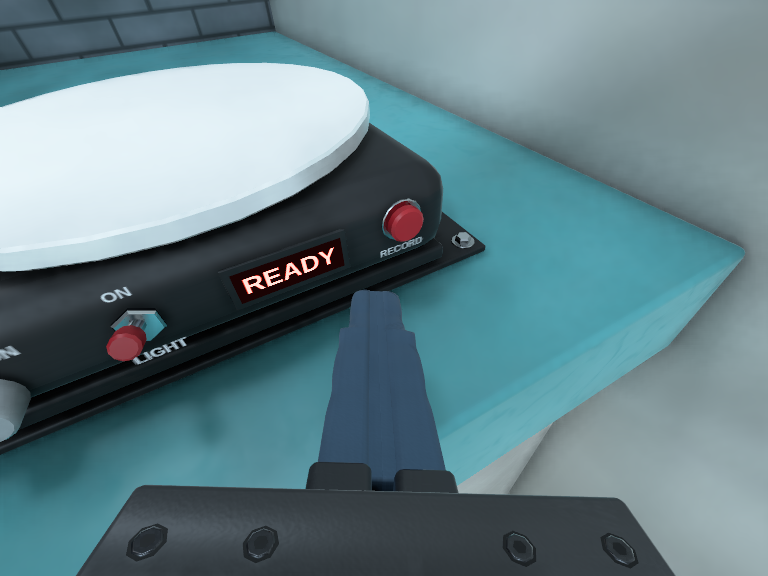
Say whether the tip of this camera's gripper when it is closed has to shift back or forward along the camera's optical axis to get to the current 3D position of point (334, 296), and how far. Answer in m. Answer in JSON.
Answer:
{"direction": "forward", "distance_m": 0.059}

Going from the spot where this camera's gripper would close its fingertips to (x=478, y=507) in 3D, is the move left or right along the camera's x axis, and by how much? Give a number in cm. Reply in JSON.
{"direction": "right", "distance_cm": 1.9}

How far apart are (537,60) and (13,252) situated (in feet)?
1.401

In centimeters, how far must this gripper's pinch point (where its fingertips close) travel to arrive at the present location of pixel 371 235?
5.5

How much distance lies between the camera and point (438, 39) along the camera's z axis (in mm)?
468

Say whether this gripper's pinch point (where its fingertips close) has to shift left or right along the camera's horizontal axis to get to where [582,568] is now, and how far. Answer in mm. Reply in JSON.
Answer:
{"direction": "right", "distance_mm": 32}

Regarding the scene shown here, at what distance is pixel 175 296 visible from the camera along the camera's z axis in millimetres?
170

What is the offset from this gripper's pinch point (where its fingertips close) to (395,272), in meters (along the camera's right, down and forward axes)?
(0.012, -0.020, 0.073)

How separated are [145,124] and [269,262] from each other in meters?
0.146

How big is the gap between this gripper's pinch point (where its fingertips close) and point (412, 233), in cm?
6.2

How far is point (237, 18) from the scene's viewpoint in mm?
1005

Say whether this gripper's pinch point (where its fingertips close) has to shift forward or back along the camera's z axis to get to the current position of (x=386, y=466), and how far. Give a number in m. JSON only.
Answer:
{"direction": "back", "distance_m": 0.093}

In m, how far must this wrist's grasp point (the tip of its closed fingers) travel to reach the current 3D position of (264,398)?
0.083

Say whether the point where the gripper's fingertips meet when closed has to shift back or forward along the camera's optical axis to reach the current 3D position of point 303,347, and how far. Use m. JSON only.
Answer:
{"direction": "forward", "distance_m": 0.048}

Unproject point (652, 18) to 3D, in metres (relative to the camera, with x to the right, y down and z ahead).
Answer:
(0.199, -0.200, 0.262)

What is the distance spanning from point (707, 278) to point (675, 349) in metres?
0.125

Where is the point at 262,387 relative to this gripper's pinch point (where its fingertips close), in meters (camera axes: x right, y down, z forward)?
(-0.064, 0.047, 0.029)

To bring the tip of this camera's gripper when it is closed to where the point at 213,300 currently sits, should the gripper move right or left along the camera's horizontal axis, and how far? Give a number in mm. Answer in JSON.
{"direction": "left", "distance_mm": 83}

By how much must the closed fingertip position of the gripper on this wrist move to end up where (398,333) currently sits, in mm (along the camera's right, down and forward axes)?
(9, 7, -41)

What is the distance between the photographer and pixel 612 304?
0.748 ft
